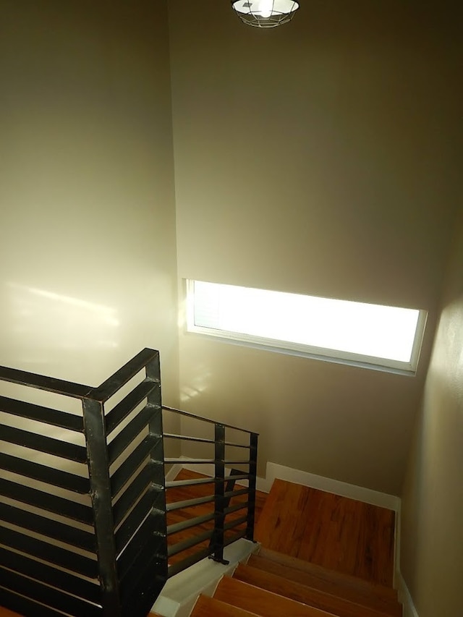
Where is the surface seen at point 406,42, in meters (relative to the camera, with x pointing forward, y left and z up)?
(2.53, -0.98, 1.49)

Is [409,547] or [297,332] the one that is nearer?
[409,547]

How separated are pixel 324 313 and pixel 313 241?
0.59 metres

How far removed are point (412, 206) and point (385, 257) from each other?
1.19 feet

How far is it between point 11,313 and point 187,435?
99.1 inches

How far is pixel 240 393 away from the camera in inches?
149

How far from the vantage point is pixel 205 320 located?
3807 millimetres

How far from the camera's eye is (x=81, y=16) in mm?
2158

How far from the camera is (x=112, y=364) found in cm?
285

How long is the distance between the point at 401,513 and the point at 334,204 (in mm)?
2385

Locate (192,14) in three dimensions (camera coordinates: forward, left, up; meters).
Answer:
(2.88, 0.25, 1.88)

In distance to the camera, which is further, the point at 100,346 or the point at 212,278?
the point at 212,278

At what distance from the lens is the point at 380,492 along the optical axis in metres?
3.67

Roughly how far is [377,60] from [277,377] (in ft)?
7.49

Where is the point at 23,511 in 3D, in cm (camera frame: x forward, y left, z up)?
(148, 68, -67)

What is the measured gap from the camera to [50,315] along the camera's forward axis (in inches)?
88.7

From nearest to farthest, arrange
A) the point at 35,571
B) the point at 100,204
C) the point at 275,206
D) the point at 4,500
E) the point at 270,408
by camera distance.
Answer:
the point at 35,571, the point at 4,500, the point at 100,204, the point at 275,206, the point at 270,408

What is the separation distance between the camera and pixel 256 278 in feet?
11.1

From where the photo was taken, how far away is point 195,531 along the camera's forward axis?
3650 millimetres

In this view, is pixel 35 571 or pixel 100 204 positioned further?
pixel 100 204

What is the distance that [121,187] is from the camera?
8.88 feet

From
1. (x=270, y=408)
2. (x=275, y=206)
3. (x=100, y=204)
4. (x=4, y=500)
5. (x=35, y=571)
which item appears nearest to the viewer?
(x=35, y=571)

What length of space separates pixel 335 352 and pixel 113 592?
2414mm
